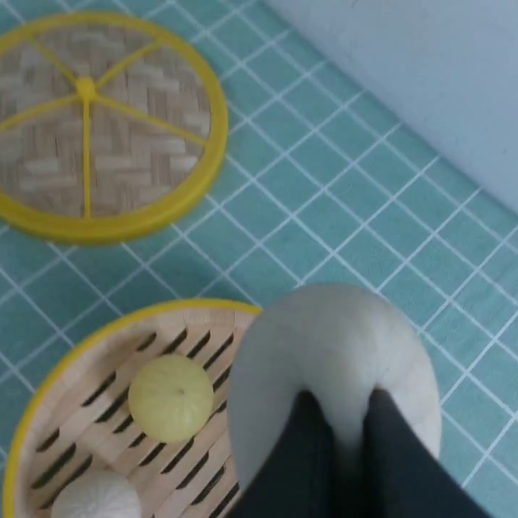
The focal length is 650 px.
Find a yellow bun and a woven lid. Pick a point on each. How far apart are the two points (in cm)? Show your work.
Yellow bun: at (172, 391), depth ≈ 42.2 cm
Woven lid: at (88, 114), depth ≈ 53.8 cm
Gap in the image plane ≈ 22.7 cm
Depth gap = 53.8 − 42.2 = 11.6 cm
Total distance = √(gap in the image plane² + depth gap²) = √(22.7² + 11.6²) = 25.5 cm
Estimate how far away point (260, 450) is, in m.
0.131
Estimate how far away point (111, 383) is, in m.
0.457
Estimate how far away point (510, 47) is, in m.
0.489
